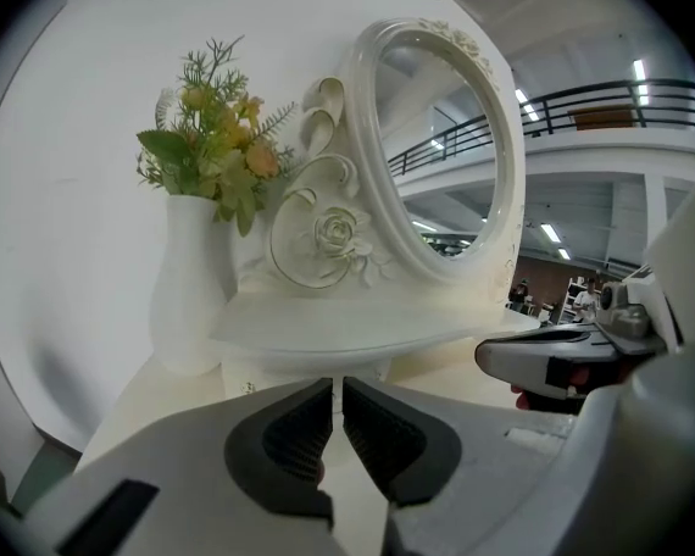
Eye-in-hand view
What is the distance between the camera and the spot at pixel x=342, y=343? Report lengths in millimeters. 145
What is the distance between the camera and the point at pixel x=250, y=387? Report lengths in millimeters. 129
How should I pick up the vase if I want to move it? Grip its body gently and keep it upright.
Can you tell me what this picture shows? A gripper points at a white vanity with an ornate oval mirror and a white vase of flowers, with a large indoor space in the background.
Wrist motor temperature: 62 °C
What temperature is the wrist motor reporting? 62 °C
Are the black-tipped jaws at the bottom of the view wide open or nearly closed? The black-tipped jaws are nearly closed, with only a narrow gap between them.
